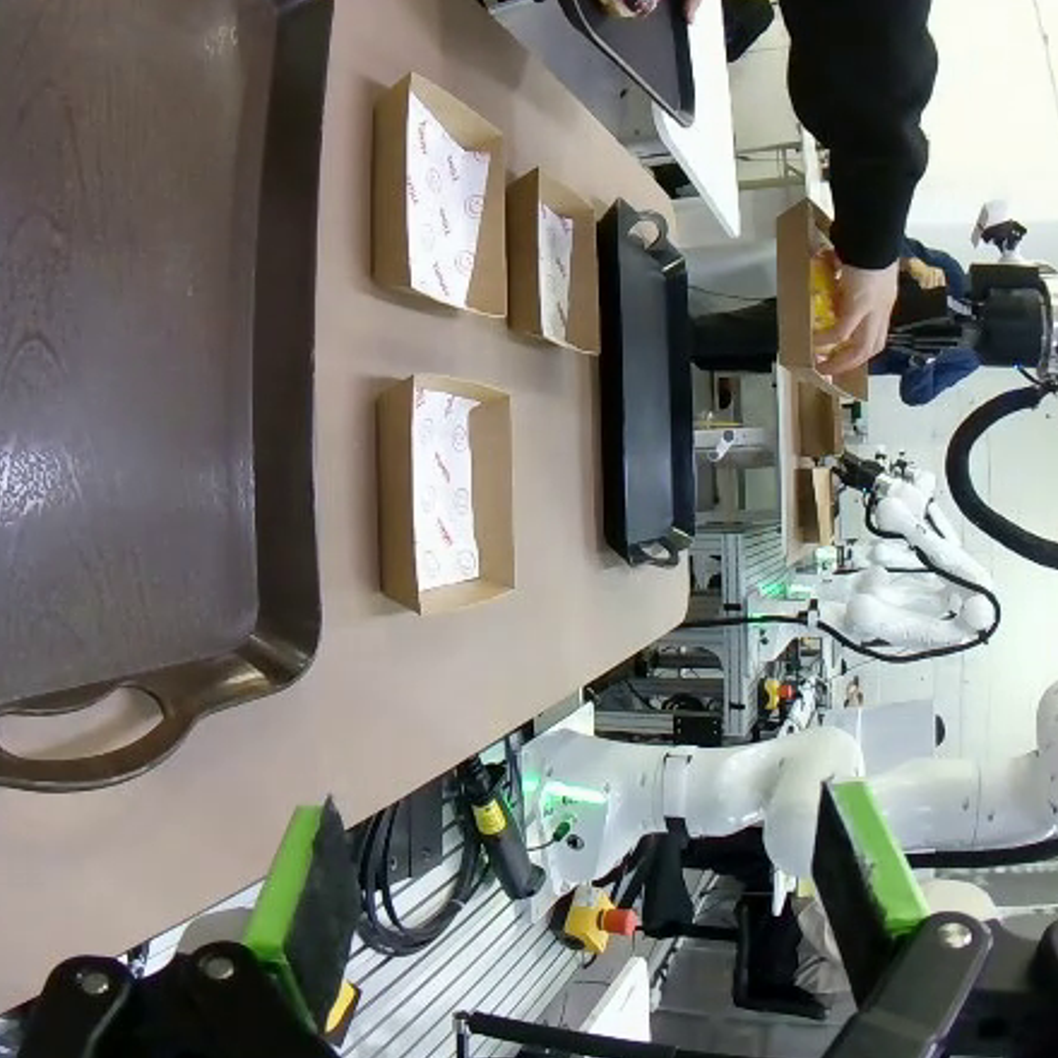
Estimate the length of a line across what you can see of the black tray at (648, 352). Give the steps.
True size ≈ 40.1 cm
Opposite edges: (641, 212), (650, 560)
Size in the image = √((650 - 641)² + (560 - 212)²) = 348 px
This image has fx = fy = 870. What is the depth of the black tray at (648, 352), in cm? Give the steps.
Distance from the camera = focal length · true size / size in the image = 870 · 40.1 / 348 = 100.2 cm
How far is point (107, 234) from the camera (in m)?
0.304
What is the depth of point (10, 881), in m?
0.253
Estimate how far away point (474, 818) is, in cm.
86.8
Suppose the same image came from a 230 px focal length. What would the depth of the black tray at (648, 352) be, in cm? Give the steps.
Distance from the camera = focal length · true size / size in the image = 230 · 40.1 / 348 = 26.5 cm
